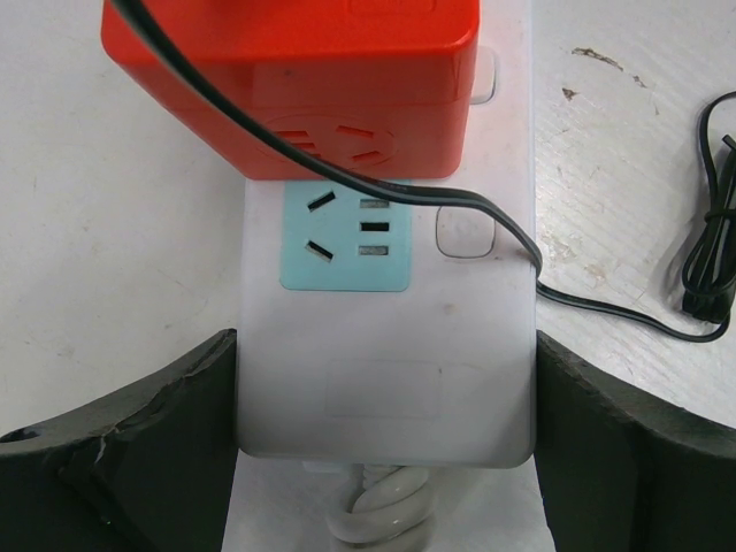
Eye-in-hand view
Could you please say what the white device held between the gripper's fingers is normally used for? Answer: It is normally used to supply electricity to plugged-in devices.
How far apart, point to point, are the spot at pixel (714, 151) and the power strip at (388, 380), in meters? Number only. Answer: 0.139
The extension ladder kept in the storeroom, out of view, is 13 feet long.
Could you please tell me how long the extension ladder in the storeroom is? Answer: The extension ladder in the storeroom is 13 feet long.
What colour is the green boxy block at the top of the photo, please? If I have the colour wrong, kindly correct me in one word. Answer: Red
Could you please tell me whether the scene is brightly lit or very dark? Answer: The scene is brightly lit.
